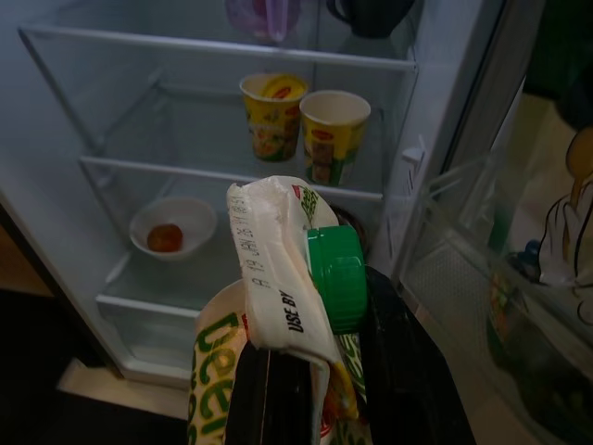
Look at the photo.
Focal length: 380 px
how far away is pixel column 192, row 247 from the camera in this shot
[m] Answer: 0.64
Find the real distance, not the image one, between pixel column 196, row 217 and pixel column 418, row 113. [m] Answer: 0.46
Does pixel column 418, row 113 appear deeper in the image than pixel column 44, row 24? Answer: no
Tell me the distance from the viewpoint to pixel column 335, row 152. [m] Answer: 0.47
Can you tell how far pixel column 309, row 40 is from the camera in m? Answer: 0.48
